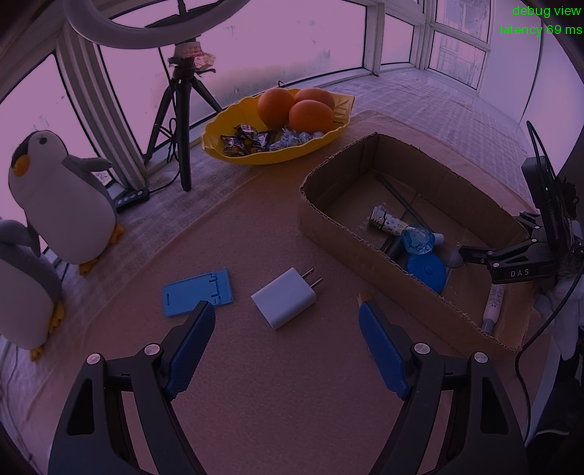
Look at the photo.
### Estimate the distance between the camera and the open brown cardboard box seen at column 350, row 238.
Approx. 16.7cm.

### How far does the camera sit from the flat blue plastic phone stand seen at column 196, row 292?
Approx. 20.7cm.

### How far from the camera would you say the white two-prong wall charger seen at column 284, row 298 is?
Approx. 18.2cm.

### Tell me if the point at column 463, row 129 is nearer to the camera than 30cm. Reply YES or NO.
NO.

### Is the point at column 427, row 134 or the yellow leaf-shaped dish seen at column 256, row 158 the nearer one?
The yellow leaf-shaped dish seen at column 256, row 158.

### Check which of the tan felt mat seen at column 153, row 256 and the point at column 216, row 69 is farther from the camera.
The point at column 216, row 69.

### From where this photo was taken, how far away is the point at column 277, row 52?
Approx. 39.2cm.

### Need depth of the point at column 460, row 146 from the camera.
Approx. 36.1cm.

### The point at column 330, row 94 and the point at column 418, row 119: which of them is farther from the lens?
The point at column 418, row 119.

